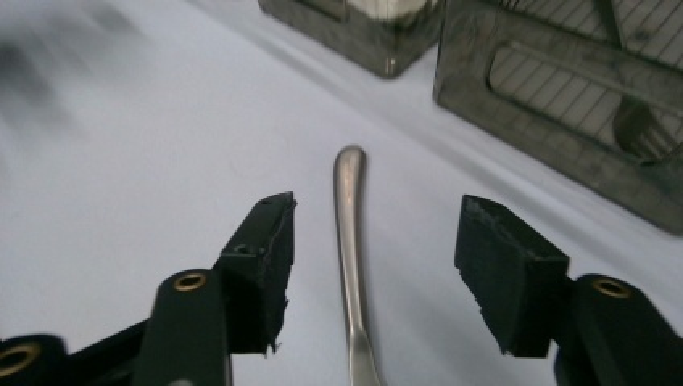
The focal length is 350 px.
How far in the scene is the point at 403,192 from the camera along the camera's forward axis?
0.636ft

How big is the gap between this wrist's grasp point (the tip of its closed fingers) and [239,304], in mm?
53

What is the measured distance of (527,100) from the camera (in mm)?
213

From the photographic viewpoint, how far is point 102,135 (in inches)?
9.86

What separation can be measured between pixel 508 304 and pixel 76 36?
16.06 inches

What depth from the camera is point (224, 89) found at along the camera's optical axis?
10.08 inches

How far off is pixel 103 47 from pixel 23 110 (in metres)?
0.082

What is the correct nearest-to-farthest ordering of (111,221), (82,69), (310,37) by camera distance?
1. (111,221)
2. (310,37)
3. (82,69)

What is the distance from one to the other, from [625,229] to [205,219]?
220 millimetres

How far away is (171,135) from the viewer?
0.789 ft

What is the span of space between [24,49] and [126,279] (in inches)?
11.07

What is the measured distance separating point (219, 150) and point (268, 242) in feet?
0.555

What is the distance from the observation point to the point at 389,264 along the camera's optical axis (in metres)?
0.175

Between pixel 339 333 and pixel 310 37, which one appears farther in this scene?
pixel 310 37

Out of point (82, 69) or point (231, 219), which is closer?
point (231, 219)

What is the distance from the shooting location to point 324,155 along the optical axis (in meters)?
0.214

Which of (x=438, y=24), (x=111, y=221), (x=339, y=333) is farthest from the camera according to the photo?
(x=438, y=24)

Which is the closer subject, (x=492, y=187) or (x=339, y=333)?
(x=339, y=333)

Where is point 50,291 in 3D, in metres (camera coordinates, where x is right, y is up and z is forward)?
(-0.163, -0.055, 0.195)

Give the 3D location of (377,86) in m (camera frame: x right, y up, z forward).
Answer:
(0.025, 0.073, 0.236)

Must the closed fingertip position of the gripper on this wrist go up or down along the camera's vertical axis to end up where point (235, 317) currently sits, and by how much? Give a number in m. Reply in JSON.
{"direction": "down", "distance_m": 0.017}

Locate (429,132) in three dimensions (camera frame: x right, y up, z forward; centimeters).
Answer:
(5.4, 3.7, 21.1)

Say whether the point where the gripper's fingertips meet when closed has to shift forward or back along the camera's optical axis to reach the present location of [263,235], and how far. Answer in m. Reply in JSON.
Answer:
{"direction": "back", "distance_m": 0.035}

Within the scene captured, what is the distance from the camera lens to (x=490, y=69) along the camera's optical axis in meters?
0.173

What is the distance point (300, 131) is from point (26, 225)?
184 millimetres

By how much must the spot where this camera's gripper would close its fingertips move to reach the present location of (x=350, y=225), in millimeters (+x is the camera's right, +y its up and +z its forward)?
(-4, -9, 74)

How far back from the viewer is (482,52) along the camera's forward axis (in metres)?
0.168
